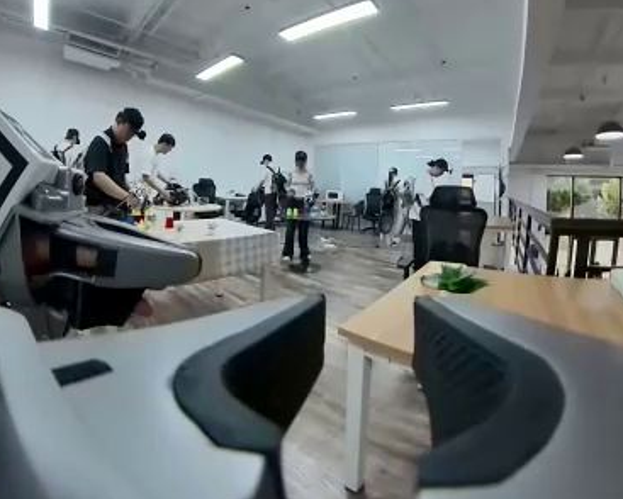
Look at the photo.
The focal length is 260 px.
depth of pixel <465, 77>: 3655 millimeters
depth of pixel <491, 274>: 972 millimeters
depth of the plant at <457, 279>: 626 millimeters
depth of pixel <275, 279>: 3147 millimeters
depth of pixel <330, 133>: 6125 millimeters
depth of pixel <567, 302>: 609 millimeters
